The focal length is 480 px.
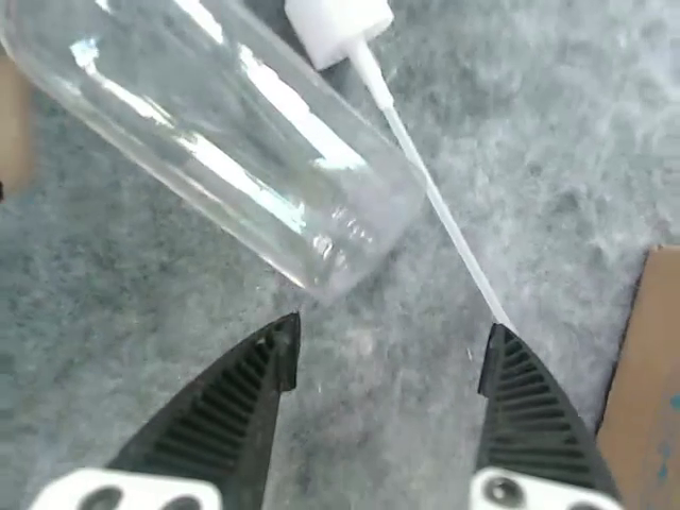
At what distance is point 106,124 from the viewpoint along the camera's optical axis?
0.418ft

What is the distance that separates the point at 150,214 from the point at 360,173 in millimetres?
61

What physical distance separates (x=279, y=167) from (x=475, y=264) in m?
0.073

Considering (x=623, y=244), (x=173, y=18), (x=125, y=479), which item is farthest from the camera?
(x=623, y=244)

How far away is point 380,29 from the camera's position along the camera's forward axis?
0.428ft

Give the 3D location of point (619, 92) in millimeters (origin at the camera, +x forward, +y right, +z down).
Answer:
(163, 91, -55)

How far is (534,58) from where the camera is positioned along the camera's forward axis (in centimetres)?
15.4

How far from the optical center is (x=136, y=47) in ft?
0.404

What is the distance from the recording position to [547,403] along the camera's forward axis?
97mm

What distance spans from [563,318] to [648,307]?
0.029 m

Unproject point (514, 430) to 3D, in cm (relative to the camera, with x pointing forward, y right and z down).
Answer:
(9.1, 3.1, 3.3)

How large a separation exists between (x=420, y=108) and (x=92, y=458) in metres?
0.144

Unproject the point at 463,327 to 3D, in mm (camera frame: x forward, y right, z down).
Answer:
(162, 38, 24)

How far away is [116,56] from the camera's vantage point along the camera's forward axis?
0.402 feet

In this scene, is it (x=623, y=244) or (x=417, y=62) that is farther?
(x=623, y=244)

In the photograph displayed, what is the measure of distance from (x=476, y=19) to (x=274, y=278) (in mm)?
101

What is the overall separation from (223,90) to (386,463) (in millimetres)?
127

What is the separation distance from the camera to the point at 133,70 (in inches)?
4.89

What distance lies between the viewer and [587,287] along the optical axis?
0.171 meters

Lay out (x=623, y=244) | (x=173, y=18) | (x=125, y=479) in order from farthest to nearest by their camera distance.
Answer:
(x=623, y=244) → (x=173, y=18) → (x=125, y=479)

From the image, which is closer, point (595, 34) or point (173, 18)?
point (173, 18)

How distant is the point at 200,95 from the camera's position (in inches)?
4.86
